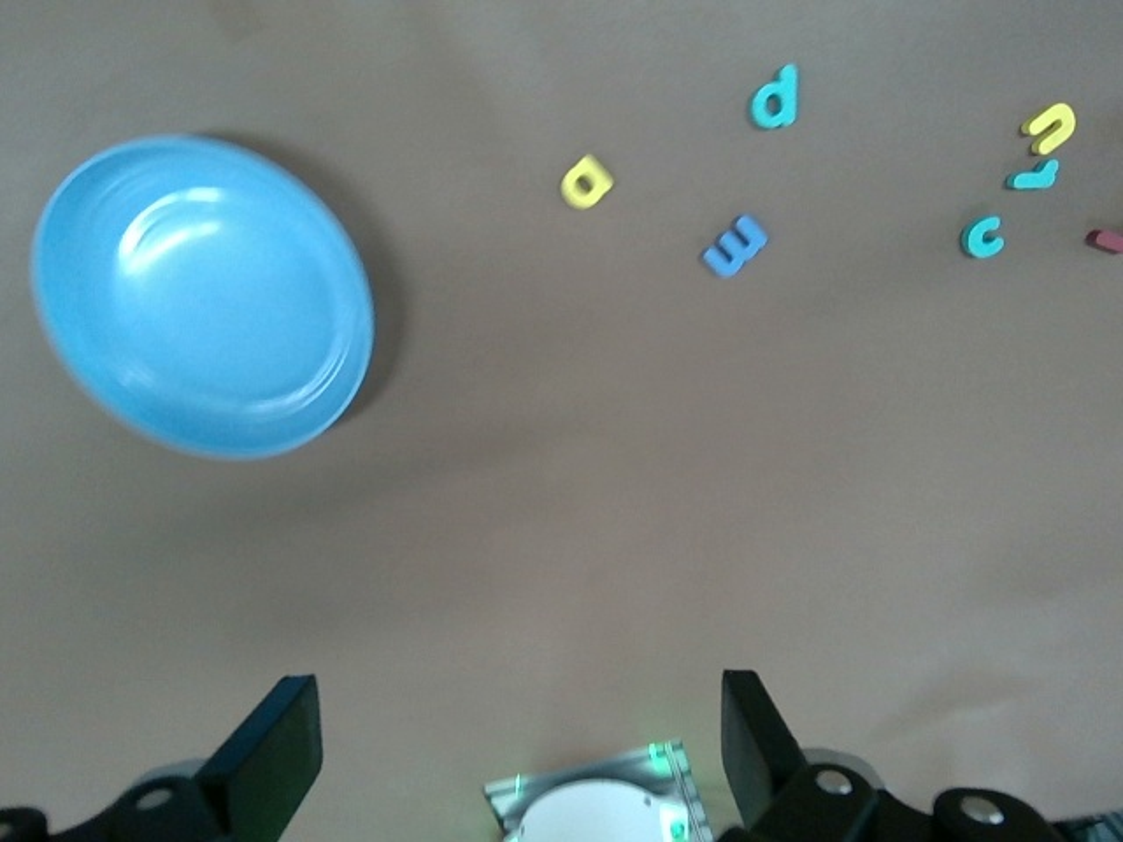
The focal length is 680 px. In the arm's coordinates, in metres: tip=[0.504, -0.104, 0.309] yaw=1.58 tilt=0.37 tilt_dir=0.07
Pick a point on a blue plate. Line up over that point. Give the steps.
Blue plate: pixel (204, 297)
Going straight down, the gripper lands at: (537, 312)
Gap right in the image ~ -0.212 m
Gap up in the image ~ 0.019 m
Image right, in the arm's axes = (cos(yaw), sin(yaw)) = (cos(1.58), sin(1.58)) = (-0.009, 1.000)
Image up, in the arm's axes = (-sin(yaw), cos(yaw)) = (-1.000, -0.009)
Move = gap right * image right + gap up * image up = -0.212 * (-0.009, 1.000) + 0.019 * (-1.000, -0.009) = (-0.017, -0.212) m
Goal = tip + move = (0.504, -0.104) + (-0.017, -0.212) = (0.487, -0.316) m
Distance to move = sqrt((-0.017)**2 + (-0.212)**2) = 0.213 m
Lined up before moving (within 0.02 m)? 0.213 >= 0.02, so no
